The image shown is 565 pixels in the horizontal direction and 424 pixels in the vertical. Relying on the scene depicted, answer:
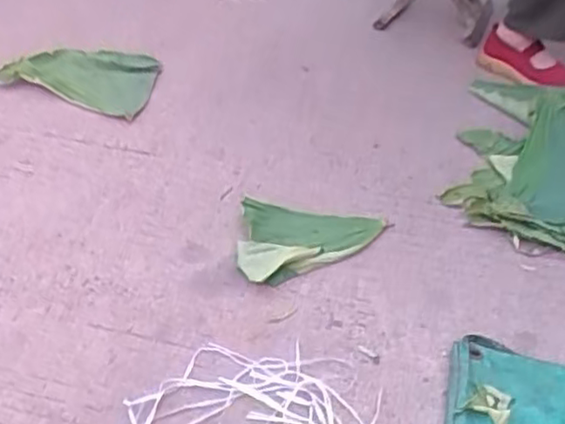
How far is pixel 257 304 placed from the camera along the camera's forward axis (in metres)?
0.98

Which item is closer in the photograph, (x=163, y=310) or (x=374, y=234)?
(x=163, y=310)

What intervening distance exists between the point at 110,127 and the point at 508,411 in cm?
93.8

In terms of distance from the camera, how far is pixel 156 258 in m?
1.06

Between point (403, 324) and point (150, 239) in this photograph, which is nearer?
point (403, 324)

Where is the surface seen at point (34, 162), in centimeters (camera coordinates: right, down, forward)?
(-47.3, -9.4, 127.5)

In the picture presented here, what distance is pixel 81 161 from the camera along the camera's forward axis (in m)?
1.28

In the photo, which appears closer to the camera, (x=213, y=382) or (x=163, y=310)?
(x=213, y=382)

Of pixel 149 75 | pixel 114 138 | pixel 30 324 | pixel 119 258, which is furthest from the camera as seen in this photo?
pixel 149 75

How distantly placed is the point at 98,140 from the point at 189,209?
29.2cm

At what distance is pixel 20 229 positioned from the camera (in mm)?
1102

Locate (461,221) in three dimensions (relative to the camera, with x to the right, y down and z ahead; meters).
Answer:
(0.304, 0.016, 1.128)

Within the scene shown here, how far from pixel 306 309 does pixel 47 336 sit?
1.197 ft

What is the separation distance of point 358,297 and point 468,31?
102.5 centimetres

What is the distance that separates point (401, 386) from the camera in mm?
871

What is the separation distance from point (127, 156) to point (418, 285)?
64.5cm

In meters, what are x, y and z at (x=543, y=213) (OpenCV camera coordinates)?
(0.448, 0.002, 1.140)

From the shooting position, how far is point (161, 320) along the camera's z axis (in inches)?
37.63

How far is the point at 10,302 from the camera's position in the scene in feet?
3.19

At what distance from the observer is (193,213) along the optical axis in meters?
1.18

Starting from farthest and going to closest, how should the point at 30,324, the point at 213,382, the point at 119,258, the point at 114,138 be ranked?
the point at 114,138 > the point at 119,258 > the point at 30,324 > the point at 213,382

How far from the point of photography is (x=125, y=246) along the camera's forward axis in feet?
3.57

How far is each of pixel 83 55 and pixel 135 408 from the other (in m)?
1.07
